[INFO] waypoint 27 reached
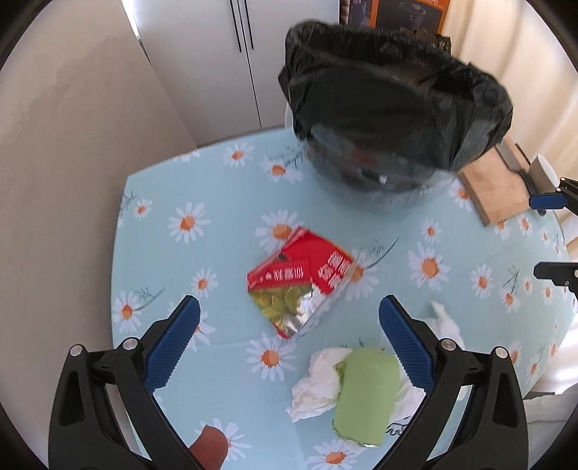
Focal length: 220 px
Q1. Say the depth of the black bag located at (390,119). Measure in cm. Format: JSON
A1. {"value_cm": 13.3}

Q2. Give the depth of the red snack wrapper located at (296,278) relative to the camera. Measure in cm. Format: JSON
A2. {"value_cm": 23.4}

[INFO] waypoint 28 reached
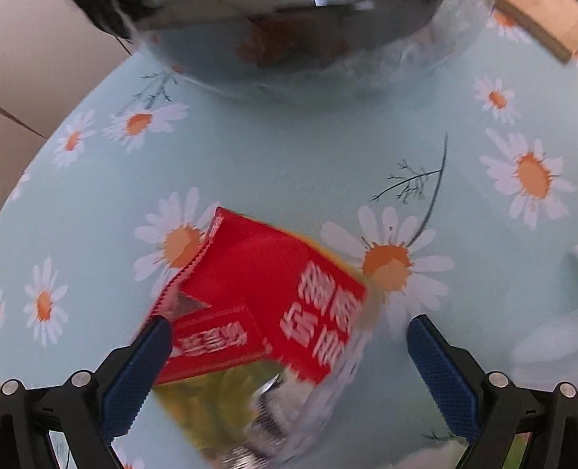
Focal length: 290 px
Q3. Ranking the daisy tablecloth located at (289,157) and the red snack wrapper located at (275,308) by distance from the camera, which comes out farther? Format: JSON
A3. {"value": "daisy tablecloth"}

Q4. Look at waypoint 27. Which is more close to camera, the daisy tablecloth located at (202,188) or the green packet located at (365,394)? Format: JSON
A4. {"value": "green packet"}

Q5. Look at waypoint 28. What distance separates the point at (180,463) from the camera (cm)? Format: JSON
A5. {"value_cm": 11.3}

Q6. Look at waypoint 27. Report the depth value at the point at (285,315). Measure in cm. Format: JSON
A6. {"value_cm": 21.9}

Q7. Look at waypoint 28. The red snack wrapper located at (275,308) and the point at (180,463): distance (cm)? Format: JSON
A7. {"value_cm": 11.1}

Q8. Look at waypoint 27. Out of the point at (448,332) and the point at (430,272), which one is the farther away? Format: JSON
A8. {"value": "point at (430,272)"}

